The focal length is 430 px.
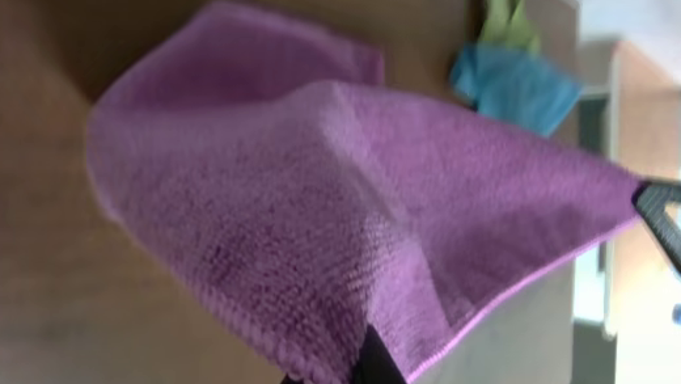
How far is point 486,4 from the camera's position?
1.790 ft

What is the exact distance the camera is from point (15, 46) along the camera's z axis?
20.4 cm

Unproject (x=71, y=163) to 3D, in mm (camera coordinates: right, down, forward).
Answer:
(-142, -15, 224)

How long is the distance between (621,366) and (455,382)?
3442mm

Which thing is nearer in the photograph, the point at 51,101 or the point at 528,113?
the point at 51,101

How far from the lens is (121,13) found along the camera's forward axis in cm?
23.7

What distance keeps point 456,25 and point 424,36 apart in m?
0.07

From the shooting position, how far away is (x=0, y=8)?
199 millimetres

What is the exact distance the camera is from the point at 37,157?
0.21 metres

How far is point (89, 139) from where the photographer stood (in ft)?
0.75

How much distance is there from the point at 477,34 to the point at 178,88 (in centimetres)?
41.9

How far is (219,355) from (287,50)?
8.85 inches

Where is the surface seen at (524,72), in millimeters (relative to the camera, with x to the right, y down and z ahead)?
(233, -151, 536)

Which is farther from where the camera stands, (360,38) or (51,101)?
(360,38)

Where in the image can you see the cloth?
(351, 206)

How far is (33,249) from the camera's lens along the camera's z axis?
0.21 m

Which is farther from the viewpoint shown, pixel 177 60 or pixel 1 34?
pixel 177 60

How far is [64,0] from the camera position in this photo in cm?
21.8
